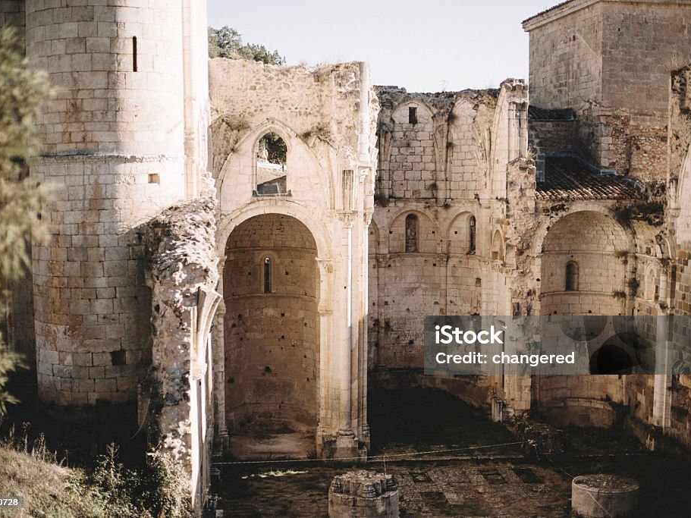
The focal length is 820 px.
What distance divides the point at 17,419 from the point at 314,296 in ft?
30.0

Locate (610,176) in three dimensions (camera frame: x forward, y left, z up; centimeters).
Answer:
(2251, -731, 228)

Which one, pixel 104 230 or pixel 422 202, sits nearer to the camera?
pixel 104 230

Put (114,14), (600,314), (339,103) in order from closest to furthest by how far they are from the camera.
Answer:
(114,14) → (339,103) → (600,314)

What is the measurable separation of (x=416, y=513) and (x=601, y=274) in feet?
30.3

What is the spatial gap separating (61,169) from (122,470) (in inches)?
198

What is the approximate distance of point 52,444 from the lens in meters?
12.5

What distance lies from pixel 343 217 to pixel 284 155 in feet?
53.6

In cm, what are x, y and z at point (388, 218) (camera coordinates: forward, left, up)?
(2371, -125, 119)

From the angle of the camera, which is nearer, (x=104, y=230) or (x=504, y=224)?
(x=104, y=230)

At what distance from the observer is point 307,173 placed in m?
18.7

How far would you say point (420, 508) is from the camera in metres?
16.5

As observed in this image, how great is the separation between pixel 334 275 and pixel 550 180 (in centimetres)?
700

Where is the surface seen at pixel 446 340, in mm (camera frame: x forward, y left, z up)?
(24272, -2995, -2409)

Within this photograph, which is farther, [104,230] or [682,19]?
[682,19]

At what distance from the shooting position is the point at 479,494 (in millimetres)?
17350

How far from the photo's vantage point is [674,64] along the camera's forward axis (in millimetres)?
19178

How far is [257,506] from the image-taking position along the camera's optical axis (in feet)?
53.5

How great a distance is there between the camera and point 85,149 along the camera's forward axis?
1351 cm

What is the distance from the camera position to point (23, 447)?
12.1 metres

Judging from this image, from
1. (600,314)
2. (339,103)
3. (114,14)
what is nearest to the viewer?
(114,14)

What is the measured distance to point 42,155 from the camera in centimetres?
1356

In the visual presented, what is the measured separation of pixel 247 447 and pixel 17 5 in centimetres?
1095
